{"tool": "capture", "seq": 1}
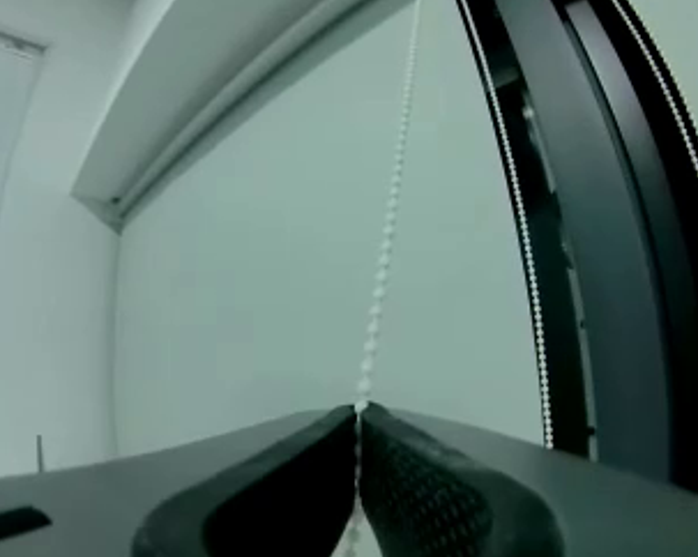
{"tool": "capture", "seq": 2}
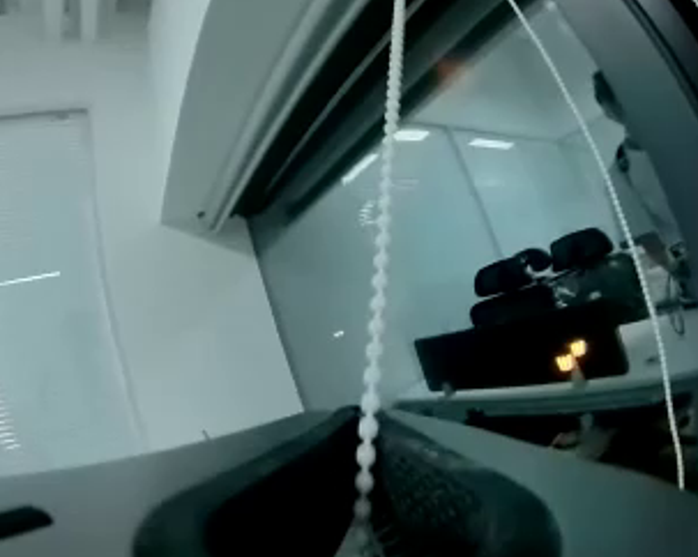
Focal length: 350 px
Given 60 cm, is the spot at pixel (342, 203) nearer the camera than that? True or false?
False

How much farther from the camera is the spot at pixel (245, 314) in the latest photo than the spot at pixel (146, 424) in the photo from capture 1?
52.1 cm

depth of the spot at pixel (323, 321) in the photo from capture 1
42.5 cm

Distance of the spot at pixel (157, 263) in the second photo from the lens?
123.8 cm

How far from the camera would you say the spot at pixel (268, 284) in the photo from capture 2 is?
146.1 cm

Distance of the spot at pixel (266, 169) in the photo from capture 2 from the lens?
111.2 cm

